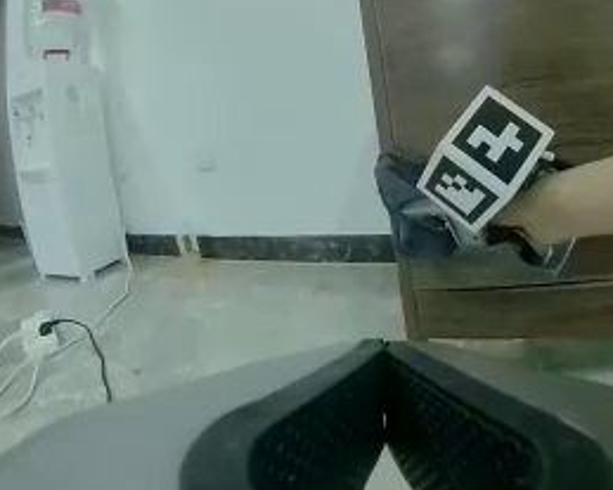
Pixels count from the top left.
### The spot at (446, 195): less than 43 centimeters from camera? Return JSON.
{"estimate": true}

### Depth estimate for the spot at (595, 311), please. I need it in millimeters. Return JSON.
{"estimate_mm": 378}

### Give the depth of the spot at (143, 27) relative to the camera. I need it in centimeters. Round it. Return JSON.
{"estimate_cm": 116}

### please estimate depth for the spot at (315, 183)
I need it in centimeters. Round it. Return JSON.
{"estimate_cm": 108}

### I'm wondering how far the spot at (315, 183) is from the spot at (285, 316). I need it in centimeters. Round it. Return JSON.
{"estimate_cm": 41}

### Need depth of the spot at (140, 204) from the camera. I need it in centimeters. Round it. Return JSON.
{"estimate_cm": 146}

